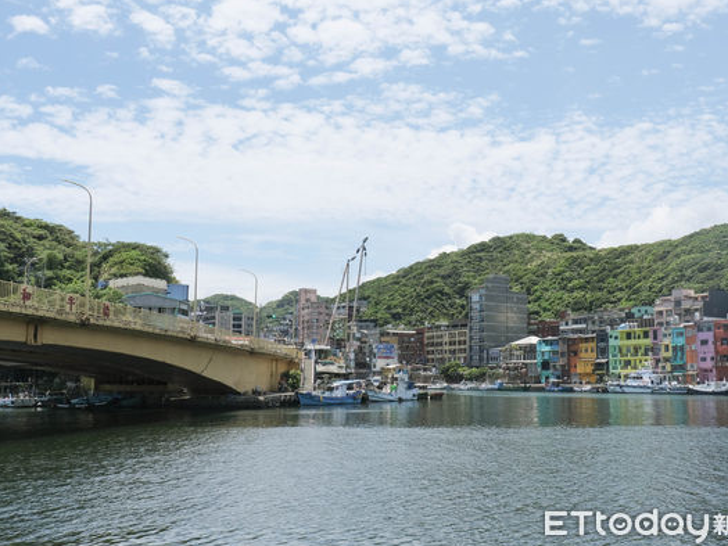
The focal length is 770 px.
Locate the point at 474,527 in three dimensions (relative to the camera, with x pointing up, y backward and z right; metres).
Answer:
(-8.72, -26.33, 3.80)

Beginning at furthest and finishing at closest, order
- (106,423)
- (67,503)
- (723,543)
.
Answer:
1. (106,423)
2. (67,503)
3. (723,543)

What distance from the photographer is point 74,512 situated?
28181 millimetres

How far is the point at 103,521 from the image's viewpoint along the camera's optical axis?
26709 millimetres

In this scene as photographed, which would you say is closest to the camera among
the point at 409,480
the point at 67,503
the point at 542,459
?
the point at 67,503

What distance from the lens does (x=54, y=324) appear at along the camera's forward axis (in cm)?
5267

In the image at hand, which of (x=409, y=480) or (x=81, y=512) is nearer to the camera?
(x=81, y=512)

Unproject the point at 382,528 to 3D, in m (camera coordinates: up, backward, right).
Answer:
(-8.67, -26.10, 0.61)

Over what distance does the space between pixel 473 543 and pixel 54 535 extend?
43.6 feet

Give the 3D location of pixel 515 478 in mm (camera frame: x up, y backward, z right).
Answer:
(-9670, -36050, 7099)

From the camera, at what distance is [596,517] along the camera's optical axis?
2786cm

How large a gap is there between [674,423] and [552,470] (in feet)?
115

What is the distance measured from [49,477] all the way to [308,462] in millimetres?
12842

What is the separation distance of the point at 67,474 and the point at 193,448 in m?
11.2

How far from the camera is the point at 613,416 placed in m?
78.9

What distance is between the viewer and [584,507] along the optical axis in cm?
2972

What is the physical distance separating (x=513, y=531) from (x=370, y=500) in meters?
6.83

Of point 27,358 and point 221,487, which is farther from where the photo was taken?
point 27,358

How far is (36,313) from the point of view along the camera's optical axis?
157ft

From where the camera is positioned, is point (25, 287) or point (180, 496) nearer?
point (180, 496)

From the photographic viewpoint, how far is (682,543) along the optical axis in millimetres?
24618

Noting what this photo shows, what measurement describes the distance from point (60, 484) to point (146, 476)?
392cm

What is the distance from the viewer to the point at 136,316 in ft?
198
